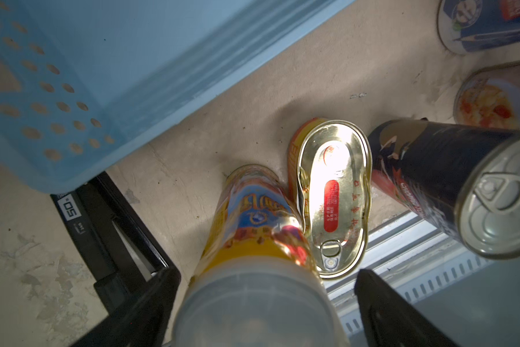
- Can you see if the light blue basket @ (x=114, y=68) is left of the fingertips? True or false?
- True.
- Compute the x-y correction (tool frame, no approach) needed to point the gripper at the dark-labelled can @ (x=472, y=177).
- Right: 111 mm; up: 36 mm.
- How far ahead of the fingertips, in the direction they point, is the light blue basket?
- 121 mm.
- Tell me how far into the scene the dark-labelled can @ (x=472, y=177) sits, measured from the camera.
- 105 mm.
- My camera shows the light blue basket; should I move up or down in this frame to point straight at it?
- Up.
